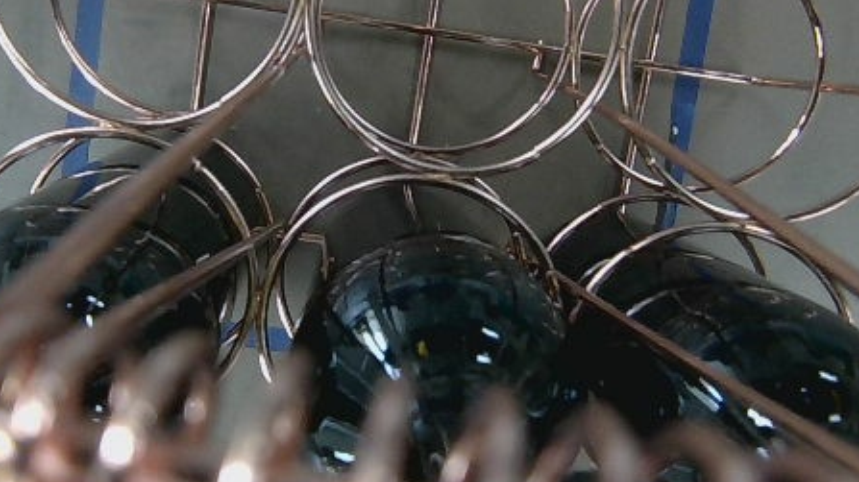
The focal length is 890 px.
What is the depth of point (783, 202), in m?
0.367
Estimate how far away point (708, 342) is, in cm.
21.0
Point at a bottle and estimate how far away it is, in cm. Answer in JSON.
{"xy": [442, 310], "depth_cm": 19.8}
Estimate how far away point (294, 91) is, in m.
0.353
